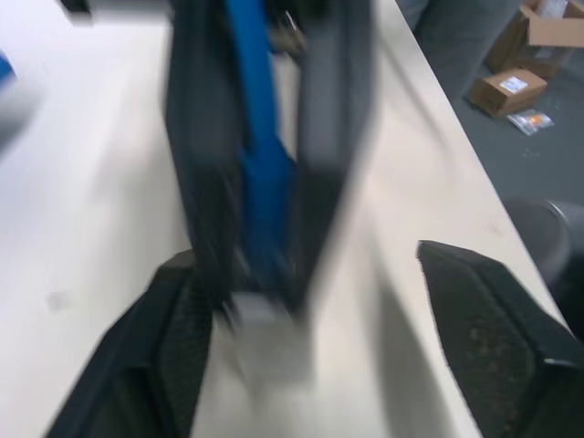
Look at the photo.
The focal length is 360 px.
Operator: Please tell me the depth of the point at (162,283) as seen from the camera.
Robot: 7.3 centimeters.
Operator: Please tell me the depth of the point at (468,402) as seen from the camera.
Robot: 7.6 centimeters.
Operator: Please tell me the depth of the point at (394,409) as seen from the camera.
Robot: 10.1 centimeters.
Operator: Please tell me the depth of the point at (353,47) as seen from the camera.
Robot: 6.4 centimeters.
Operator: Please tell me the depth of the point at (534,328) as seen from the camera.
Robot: 6.0 centimeters.
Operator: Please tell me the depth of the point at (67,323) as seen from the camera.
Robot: 11.1 centimeters.
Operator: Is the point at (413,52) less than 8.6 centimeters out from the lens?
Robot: No.
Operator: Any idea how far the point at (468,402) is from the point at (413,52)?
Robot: 20.1 centimeters.
